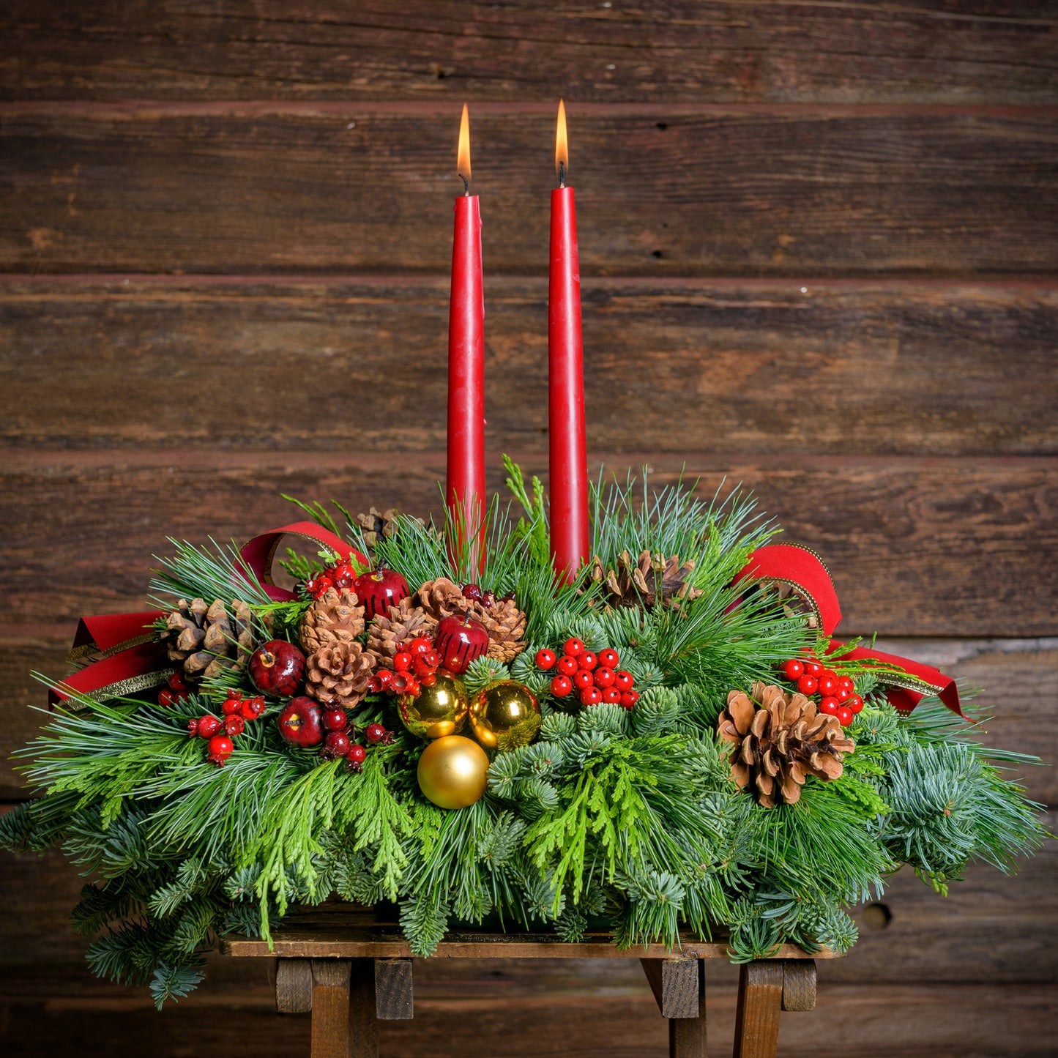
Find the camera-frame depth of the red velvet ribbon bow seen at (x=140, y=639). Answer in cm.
86.8

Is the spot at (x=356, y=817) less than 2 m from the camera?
Yep

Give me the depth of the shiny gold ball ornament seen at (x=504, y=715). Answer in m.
0.771

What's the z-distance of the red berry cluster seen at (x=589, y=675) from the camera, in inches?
31.3

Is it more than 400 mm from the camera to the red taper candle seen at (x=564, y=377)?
Yep

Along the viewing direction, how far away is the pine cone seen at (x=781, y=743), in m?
0.772

